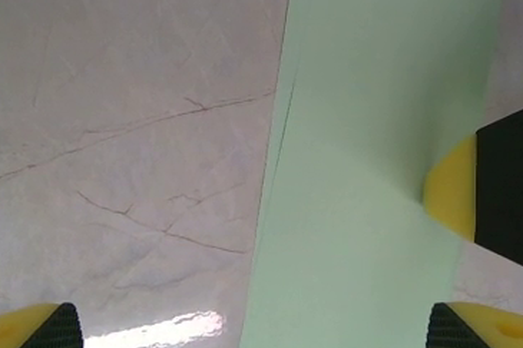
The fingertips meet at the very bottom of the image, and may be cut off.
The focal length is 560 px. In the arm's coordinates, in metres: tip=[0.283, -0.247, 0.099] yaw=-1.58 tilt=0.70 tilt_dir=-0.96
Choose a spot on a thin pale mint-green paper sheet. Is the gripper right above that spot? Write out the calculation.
Thin pale mint-green paper sheet: pixel (353, 267)
Spot straight below the gripper: (88, 228)
Offset right in the picture ≈ 0.101 m
Offset up in the picture ≈ -0.030 m
Picture right, in the arm's axes = (cos(yaw), sin(yaw)) = (cos(-1.58), sin(-1.58)) = (-0.009, -1.000)
Picture up, in the arm's axes = (-sin(yaw), cos(yaw)) = (1.000, -0.009)
Move = offset right × picture right + offset up × picture up = 0.101 × (-0.009, -1.000) + (-0.030) × (1.000, -0.009) = (-0.031, -0.101) m
Target = tip + move = (0.283, -0.247) + (-0.031, -0.101) = (0.252, -0.348) m
Distance to move = √((-0.031)² + (-0.101)²) = 0.106 m
Lined up (within 0.02 m)? 0.106 ≥ 0.02, so no
